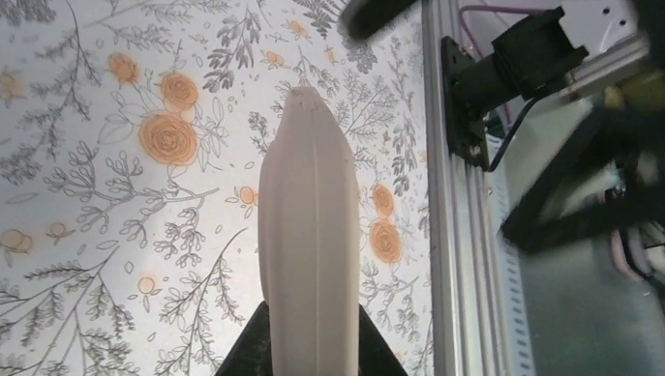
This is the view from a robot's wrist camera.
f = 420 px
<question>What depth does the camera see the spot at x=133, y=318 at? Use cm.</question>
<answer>21.8 cm</answer>
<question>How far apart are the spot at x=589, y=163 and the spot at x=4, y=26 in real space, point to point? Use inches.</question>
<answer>12.0 in</answer>
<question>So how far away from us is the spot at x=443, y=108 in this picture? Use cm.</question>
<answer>52.9 cm</answer>
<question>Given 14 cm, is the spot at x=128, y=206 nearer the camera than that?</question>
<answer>no</answer>
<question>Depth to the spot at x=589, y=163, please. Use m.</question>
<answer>0.165 m</answer>
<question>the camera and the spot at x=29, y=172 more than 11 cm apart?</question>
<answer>yes</answer>
